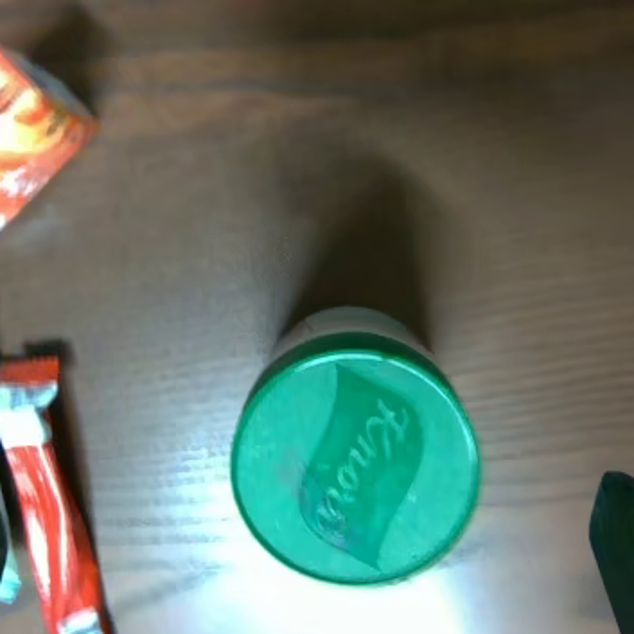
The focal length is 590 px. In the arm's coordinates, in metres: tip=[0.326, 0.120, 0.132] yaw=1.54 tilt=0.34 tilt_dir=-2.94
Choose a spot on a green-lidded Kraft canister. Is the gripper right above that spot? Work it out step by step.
Green-lidded Kraft canister: pixel (356, 471)
Going straight down, the gripper lands at: (304, 436)
Offset right in the image ≈ 0.014 m
Offset up in the image ≈ -0.010 m
Image right, in the arm's axes = (cos(yaw), sin(yaw)) = (cos(1.54), sin(1.54)) = (0.031, 1.000)
Image up, in the arm's axes = (-sin(yaw), cos(yaw)) = (-1.000, 0.031)
Move = offset right · image right + offset up · image up = 0.014 · (0.031, 1.000) + (-0.010) · (-1.000, 0.031) = (0.010, 0.014) m
New position = tip + move = (0.326, 0.120) + (0.010, 0.014) = (0.336, 0.134) m
Distance to move = √(0.010² + 0.014²) = 0.017 m
Lined up (within 0.02 m)? 0.017 < 0.02, so yes
